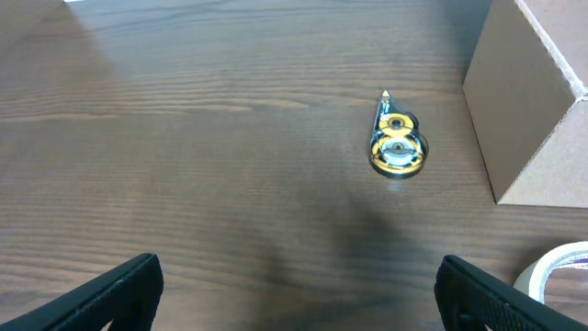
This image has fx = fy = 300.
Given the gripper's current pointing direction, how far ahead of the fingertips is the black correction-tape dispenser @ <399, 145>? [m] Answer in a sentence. For the fingertips to be even with the black correction-tape dispenser @ <399, 145>, the arm must advance 0.157 metres.
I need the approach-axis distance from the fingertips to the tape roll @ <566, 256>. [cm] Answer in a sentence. The along-axis distance from the fingertips to the tape roll @ <566, 256> works out to 5.8 centimetres.
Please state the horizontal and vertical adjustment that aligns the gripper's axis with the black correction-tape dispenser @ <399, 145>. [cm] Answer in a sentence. Aligning the claw with the black correction-tape dispenser @ <399, 145> in the gripper frame takes 8.5 centimetres right and 2.1 centimetres down.
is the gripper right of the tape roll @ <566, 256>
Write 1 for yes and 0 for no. 0
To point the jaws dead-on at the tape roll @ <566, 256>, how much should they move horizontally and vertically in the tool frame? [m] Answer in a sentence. To line the gripper up with the tape roll @ <566, 256> in its own frame, it should move 0.155 metres right and 0.049 metres down.
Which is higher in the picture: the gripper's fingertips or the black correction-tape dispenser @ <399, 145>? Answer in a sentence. In the picture, the black correction-tape dispenser @ <399, 145> appears higher than the gripper's fingertips.
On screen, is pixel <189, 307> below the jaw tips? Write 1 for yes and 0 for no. 1.
